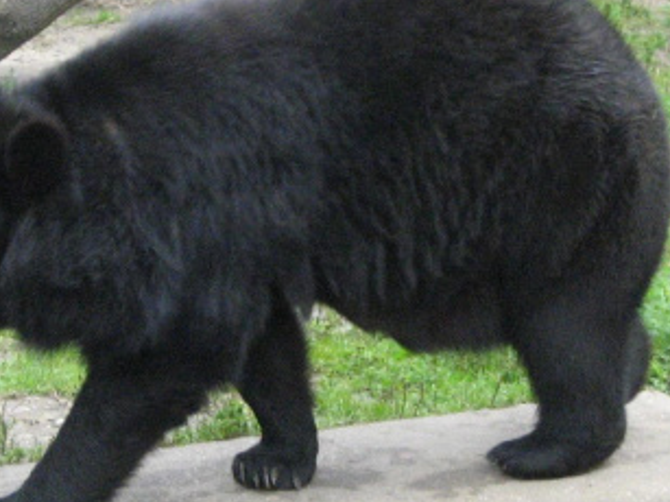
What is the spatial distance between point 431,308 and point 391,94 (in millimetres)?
553

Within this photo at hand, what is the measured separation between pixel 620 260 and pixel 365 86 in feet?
1.98

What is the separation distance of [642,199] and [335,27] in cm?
69

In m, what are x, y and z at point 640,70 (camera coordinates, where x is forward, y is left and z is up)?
(7.38, -0.61, 0.36)

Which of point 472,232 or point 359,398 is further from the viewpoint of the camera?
point 359,398

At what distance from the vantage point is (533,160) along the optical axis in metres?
7.14

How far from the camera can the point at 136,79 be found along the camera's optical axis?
22.6 feet

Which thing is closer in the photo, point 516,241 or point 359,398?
point 516,241

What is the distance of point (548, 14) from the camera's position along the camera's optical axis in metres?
7.28

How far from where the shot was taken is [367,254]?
7210 millimetres

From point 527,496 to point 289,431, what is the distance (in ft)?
1.97

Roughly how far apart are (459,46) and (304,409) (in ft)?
2.75

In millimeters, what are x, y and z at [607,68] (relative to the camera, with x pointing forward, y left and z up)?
(7206, -532, 356)

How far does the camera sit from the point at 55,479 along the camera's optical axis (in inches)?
262

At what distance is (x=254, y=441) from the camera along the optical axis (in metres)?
8.17

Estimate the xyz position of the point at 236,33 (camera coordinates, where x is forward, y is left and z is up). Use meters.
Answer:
(7.05, 0.19, 0.42)

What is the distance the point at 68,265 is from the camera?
658 cm

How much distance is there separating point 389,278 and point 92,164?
0.87m

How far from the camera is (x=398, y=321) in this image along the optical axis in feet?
24.8

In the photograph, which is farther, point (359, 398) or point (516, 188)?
point (359, 398)

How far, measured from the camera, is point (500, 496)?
23.1ft
